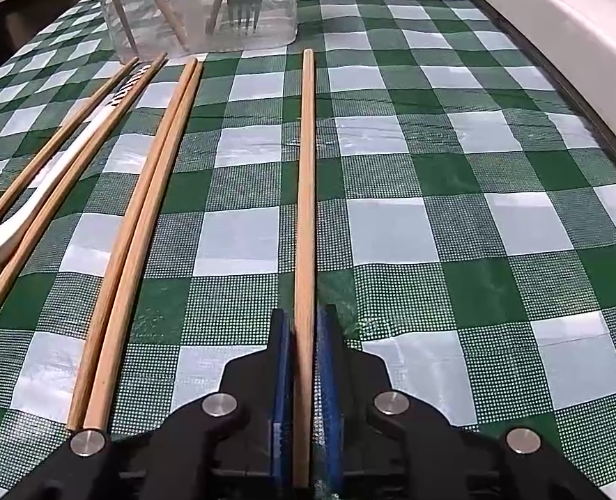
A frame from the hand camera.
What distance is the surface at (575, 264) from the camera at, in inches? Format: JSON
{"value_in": 5.4}
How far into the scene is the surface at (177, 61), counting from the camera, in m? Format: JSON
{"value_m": 0.270}
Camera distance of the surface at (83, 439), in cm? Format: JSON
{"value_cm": 6.4}
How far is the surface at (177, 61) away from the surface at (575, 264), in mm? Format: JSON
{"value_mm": 271}
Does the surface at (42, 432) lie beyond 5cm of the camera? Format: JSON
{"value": true}
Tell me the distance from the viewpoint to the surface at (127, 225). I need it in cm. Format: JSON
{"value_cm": 16.3}
